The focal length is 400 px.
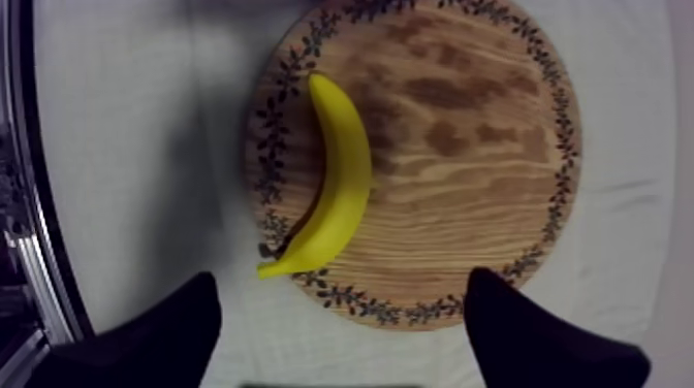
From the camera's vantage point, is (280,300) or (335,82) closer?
(335,82)

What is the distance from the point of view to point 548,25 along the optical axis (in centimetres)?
31.4

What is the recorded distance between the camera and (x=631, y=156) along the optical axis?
37.2 cm

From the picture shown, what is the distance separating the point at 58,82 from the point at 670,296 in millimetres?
737

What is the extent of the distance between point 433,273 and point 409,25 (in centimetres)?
20.3

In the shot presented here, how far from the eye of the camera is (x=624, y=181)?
1.234ft

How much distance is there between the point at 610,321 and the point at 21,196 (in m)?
0.643

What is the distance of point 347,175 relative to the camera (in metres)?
0.265

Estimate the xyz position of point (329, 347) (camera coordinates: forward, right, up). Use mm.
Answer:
(332, -25, -132)

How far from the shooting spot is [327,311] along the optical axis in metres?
0.323

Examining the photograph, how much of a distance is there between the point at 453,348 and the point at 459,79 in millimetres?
249

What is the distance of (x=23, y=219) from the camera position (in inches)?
9.33

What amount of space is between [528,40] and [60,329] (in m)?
0.485

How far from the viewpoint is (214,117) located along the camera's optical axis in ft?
0.881

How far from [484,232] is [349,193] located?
0.142 m

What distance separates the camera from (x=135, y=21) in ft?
0.781

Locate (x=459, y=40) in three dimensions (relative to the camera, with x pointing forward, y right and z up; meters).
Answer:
(0.297, 0.080, 0.124)

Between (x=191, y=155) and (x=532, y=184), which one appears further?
(x=532, y=184)

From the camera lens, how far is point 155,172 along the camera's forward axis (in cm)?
26.6

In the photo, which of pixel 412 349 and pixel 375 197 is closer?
pixel 375 197

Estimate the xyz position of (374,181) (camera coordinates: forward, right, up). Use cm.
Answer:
(30.6, 1.2, 1.1)
